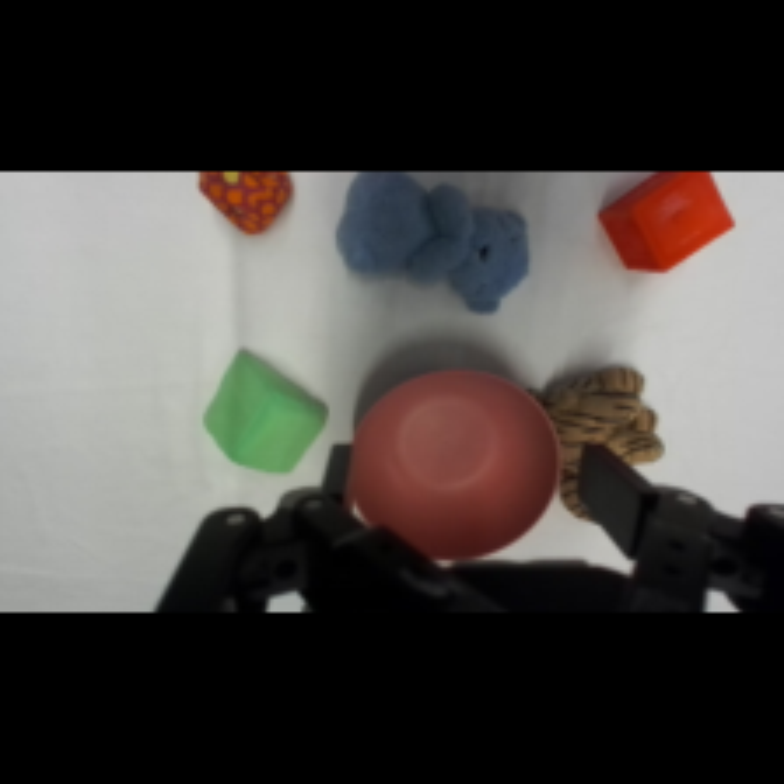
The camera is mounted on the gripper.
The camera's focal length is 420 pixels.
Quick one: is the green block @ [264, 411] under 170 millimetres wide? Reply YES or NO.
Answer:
YES.
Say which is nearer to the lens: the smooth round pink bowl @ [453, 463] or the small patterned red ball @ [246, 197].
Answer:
The small patterned red ball.
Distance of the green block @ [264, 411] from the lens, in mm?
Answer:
About 352 millimetres.
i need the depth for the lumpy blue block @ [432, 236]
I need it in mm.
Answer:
About 305 millimetres.
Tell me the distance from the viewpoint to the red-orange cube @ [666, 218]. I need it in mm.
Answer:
About 304 millimetres.
